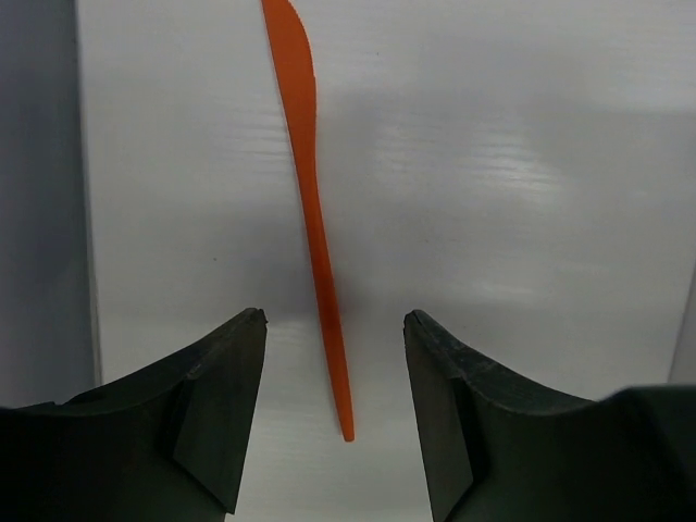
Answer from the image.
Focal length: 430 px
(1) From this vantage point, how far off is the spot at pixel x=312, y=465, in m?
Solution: I'd say 0.200m.
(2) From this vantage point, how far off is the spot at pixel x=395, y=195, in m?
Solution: I'd say 0.166m.
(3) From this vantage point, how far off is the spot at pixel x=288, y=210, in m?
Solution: I'd say 0.167m.
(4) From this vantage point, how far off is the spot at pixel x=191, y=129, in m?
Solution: I'd say 0.157m.
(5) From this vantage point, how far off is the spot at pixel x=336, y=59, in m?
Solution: I'd say 0.152m.
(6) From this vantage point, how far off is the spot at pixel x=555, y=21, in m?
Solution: I'd say 0.150m.
